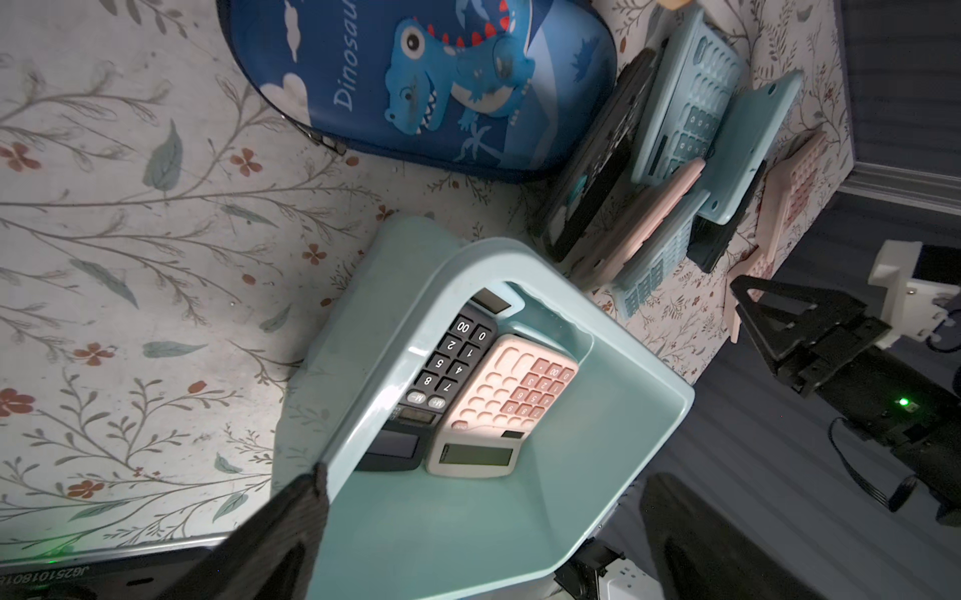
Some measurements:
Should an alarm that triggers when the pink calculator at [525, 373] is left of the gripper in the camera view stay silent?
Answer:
Yes
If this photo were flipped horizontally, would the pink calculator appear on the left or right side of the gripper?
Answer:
Left
